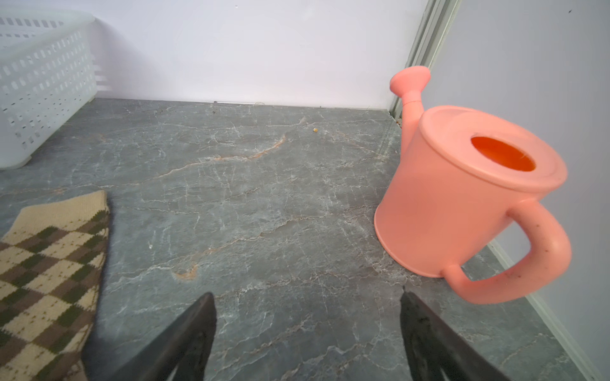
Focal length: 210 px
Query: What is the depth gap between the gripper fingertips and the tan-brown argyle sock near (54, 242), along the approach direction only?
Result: The tan-brown argyle sock near (54, 242) is 3.3 in ahead.
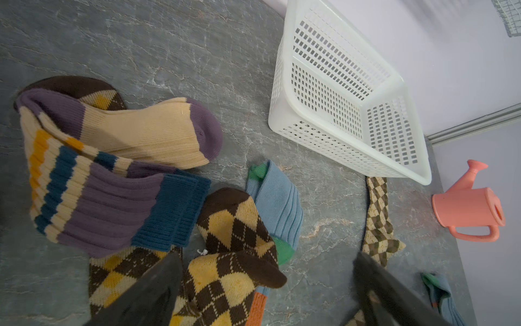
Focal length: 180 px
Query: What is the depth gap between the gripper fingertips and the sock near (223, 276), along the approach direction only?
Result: The sock near (223, 276) is 2.0 in ahead.
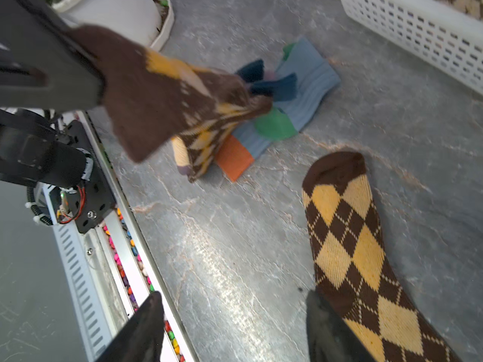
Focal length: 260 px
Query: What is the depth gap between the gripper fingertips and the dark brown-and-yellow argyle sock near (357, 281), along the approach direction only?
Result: The dark brown-and-yellow argyle sock near (357, 281) is 4.5 in ahead.
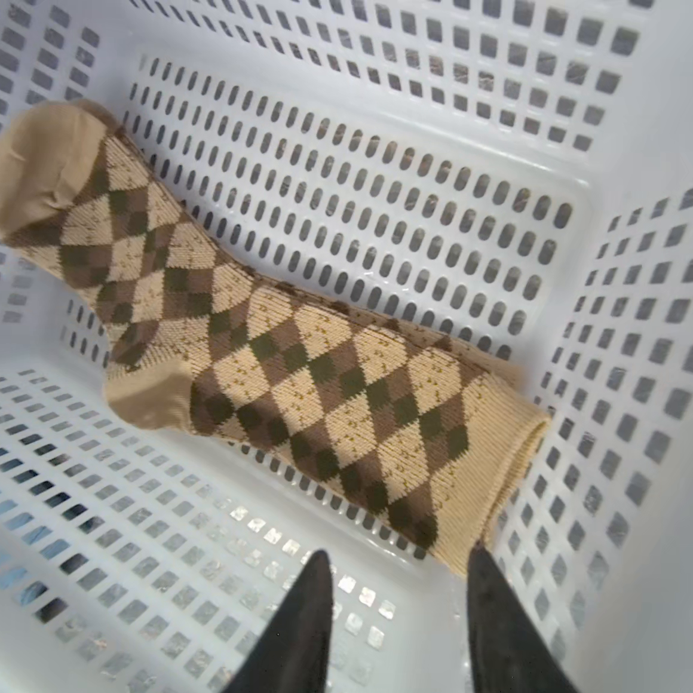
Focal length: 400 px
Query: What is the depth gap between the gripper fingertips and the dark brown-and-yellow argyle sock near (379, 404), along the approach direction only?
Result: The dark brown-and-yellow argyle sock near (379, 404) is 3.4 in ahead.
